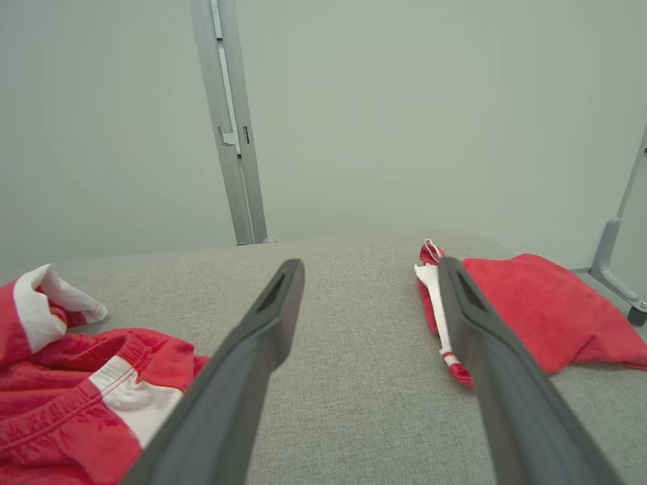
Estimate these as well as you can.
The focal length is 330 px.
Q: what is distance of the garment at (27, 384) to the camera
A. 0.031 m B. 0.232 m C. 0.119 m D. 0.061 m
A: B
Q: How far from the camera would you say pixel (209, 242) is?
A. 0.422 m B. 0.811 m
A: B
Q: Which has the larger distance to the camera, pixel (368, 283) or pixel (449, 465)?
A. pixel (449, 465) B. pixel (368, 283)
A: B
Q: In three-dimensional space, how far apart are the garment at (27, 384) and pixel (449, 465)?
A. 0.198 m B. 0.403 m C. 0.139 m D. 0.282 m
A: D
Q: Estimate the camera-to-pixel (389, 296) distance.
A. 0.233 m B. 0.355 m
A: B
